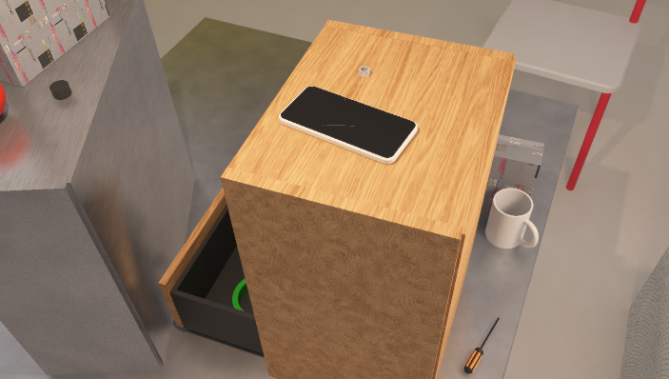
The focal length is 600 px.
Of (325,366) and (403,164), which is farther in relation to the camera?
(325,366)

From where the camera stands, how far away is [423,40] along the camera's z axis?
785 millimetres

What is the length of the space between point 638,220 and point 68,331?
1836mm

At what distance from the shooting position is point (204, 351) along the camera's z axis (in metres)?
0.993

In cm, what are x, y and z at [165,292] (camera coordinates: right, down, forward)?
(-26.3, 16.0, 93.2)

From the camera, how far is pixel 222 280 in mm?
1067

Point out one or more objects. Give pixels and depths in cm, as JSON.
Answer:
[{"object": "screwdriver", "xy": [477, 354], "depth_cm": 95.8}, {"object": "cap", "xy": [60, 89], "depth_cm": 75.5}, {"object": "mug", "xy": [509, 226], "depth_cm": 107.2}, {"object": "phone", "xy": [349, 124], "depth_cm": 66.5}]

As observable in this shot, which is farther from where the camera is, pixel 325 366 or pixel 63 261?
pixel 325 366

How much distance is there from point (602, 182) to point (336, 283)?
1760mm

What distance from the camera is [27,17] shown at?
76.1 cm

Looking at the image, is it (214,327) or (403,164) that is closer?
(403,164)

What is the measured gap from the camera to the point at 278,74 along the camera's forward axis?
59.29 inches

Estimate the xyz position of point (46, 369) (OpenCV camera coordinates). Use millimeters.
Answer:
(-460, 288, 959)

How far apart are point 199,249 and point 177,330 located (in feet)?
0.505

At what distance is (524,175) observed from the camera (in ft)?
3.549

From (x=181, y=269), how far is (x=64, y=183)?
0.322m

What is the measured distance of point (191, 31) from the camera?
164.8cm

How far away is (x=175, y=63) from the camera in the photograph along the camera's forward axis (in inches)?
61.05
